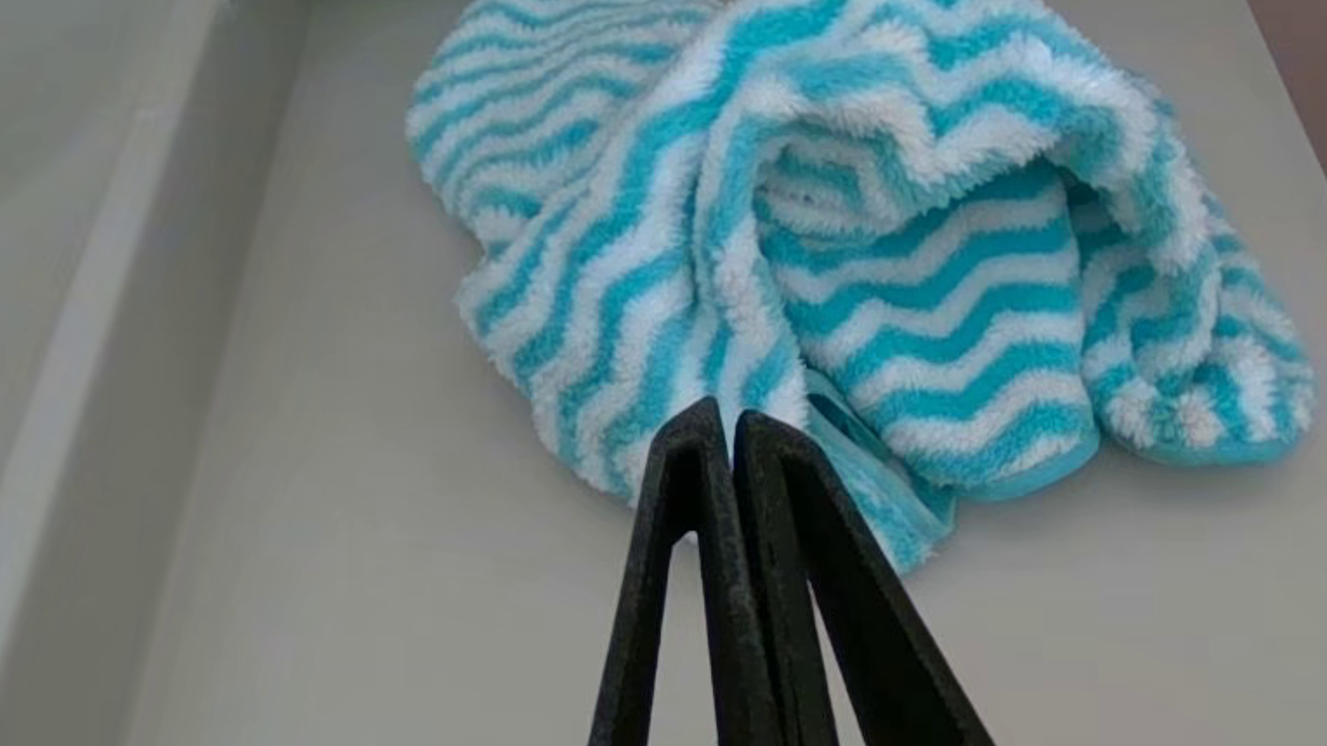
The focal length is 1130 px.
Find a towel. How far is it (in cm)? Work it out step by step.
Location: (835, 202)
Opposite edges: (478, 341), (1175, 125)
Apparent size = √((1175 - 478)² + (341 - 125)²) = 730 px
Real size ≈ 18.2 cm
Depth = focal length · real size / apparent size = 1130 · 18.2 / 730 = 28.2 cm
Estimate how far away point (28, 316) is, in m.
0.390
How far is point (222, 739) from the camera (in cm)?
28.2
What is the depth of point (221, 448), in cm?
32.5
